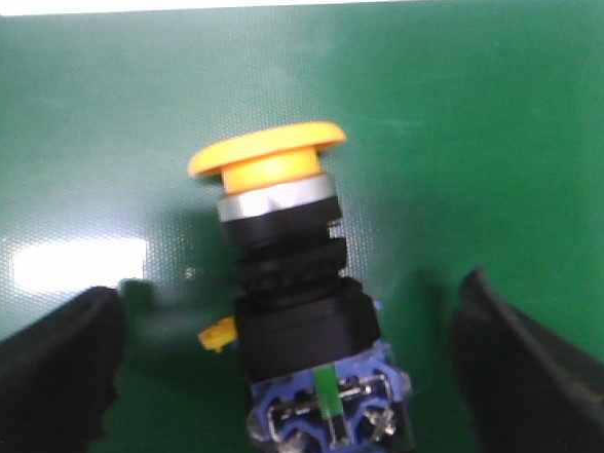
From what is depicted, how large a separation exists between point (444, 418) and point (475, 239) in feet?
0.17

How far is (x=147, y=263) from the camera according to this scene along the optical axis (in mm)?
136

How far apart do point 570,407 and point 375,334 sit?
0.04 meters

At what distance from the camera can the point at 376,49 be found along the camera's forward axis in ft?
0.48

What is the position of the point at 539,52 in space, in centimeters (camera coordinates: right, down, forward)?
(7.2, -5.3, 15.3)

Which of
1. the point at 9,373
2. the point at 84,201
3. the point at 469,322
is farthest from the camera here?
the point at 84,201

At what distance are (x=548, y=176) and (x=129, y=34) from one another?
0.13 m

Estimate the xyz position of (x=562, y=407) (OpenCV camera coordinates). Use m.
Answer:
(0.040, 0.028, 0.080)

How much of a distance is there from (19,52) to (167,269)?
0.231 ft

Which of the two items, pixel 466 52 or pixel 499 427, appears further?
pixel 466 52

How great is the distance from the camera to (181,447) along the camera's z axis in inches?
5.35

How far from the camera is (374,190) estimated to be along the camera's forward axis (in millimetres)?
144

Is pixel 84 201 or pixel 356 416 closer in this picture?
pixel 356 416

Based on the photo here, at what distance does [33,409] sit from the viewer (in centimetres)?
8.6

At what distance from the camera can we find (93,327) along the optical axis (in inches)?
4.02

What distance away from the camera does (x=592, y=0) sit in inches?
6.20

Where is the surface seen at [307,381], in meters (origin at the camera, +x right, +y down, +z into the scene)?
(0.001, 0.034, 0.112)

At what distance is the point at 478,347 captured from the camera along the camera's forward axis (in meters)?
0.11

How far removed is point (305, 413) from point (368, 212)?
5.8 cm

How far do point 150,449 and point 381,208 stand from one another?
0.09 metres

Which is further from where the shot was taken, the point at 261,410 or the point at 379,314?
the point at 379,314

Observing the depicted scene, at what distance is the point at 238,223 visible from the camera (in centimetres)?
11.2

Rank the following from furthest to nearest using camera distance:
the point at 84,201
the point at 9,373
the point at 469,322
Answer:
the point at 84,201, the point at 469,322, the point at 9,373
